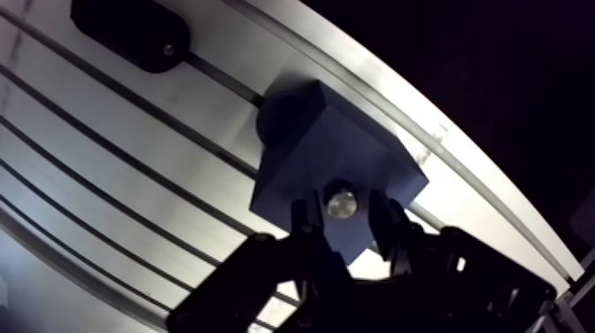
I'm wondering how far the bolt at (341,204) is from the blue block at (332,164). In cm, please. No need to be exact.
2
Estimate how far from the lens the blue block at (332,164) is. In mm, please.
176
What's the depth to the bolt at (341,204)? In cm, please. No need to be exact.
18
